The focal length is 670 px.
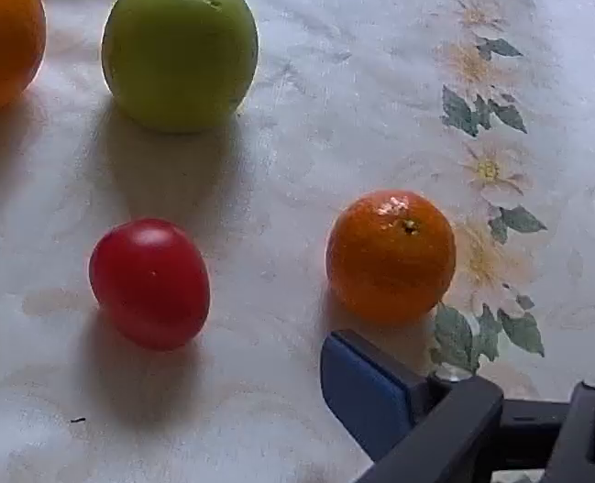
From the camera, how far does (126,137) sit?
215mm

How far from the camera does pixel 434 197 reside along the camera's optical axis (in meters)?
0.227

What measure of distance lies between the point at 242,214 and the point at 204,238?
0.58 inches

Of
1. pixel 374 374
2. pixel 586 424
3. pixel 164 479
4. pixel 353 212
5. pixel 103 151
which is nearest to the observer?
pixel 586 424

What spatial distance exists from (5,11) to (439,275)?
14.7cm

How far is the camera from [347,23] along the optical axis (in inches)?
10.73

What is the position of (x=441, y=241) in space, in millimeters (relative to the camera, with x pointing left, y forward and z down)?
(-39, 181, 0)

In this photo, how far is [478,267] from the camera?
8.38 inches

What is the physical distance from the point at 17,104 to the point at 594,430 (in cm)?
20.0

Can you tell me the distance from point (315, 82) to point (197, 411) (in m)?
0.132

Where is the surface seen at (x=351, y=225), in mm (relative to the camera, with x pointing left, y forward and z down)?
(-15, 184, -4)

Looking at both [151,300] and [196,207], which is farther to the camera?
[196,207]

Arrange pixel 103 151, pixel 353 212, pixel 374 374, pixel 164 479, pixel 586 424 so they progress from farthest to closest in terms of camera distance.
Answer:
pixel 103 151 → pixel 353 212 → pixel 164 479 → pixel 374 374 → pixel 586 424

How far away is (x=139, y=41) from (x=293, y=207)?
6.9 centimetres

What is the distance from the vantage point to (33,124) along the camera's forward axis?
210mm

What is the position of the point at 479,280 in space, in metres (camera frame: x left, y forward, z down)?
(-0.058, 0.210, 0.013)

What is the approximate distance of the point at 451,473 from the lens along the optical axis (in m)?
0.077

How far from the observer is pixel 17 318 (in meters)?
0.171

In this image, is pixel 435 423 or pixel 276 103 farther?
pixel 276 103

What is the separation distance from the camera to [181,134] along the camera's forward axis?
0.220 metres

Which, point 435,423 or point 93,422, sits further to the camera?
point 93,422

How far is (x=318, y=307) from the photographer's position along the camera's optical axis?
7.65 inches

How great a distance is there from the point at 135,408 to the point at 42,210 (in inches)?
2.67
